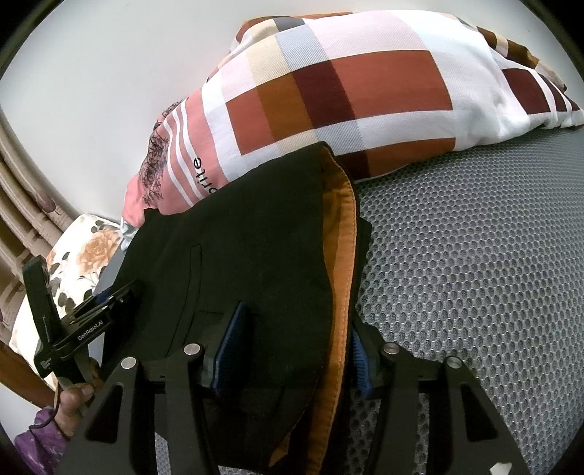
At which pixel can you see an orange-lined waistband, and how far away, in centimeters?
[339,256], 12.0 centimeters

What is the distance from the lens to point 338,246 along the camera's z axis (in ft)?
0.409

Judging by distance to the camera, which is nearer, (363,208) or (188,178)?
(363,208)

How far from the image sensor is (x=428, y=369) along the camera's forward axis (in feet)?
0.209

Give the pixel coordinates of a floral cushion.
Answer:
(87, 249)

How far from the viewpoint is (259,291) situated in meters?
0.128

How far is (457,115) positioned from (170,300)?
28.8cm

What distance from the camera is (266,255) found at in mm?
134

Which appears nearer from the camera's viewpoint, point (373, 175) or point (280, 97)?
point (280, 97)

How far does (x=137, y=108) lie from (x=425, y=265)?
20.63 inches

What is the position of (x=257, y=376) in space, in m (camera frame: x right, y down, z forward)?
(-0.016, 0.064, 0.098)

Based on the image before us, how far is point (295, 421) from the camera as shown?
0.074 meters

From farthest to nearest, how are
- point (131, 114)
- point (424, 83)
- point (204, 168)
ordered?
1. point (131, 114)
2. point (204, 168)
3. point (424, 83)

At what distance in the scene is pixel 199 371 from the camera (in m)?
0.068

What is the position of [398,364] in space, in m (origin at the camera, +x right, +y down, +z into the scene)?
(0.039, 0.042, 0.065)

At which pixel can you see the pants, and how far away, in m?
(255, 238), 0.141 m

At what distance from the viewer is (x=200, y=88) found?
0.180 meters

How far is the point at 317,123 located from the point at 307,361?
15.5 cm

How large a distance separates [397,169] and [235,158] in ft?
0.461

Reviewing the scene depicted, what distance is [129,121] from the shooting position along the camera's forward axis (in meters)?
0.335
